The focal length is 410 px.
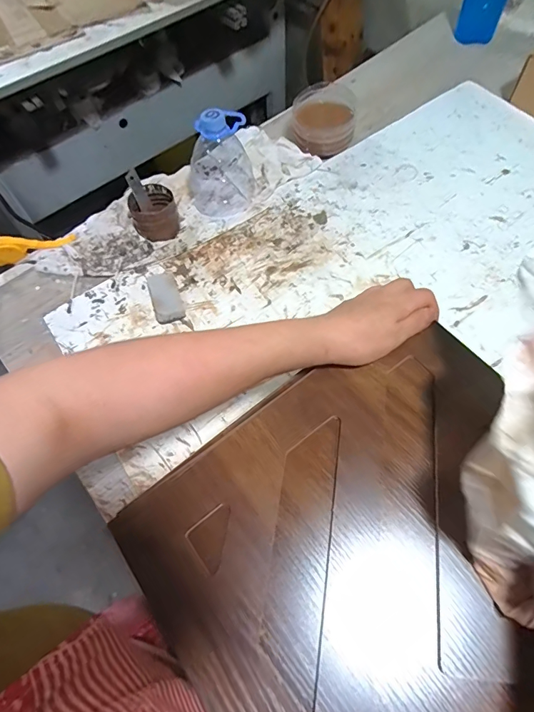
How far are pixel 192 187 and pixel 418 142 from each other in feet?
1.256

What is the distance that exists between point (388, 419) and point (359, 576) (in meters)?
0.122

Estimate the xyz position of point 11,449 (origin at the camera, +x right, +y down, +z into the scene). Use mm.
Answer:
(-146, 53, 234)

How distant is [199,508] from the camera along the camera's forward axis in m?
0.318

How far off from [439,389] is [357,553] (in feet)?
0.503

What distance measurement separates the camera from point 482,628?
27.4 centimetres

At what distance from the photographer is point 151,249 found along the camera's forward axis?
0.608 meters

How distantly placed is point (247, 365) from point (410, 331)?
153 millimetres

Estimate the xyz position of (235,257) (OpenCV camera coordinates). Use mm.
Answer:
(-46, -144, 597)

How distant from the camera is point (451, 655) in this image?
266mm

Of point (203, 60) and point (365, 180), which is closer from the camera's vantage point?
point (365, 180)

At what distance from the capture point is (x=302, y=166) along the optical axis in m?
0.661

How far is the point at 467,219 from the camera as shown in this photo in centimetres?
60.5

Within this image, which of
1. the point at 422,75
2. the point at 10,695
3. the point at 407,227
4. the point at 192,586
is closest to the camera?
the point at 10,695

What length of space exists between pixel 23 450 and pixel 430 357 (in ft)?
1.058

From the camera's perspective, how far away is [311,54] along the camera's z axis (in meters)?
1.438

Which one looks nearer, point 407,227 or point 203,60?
point 407,227

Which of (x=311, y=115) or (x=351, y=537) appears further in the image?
(x=311, y=115)

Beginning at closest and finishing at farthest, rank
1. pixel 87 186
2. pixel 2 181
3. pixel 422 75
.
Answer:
1. pixel 422 75
2. pixel 2 181
3. pixel 87 186

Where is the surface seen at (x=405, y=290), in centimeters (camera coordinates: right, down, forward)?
(13.2, -6.2, 38.9)

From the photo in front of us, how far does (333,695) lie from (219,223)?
566mm

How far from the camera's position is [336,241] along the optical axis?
1.967ft

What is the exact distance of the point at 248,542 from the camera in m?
0.309
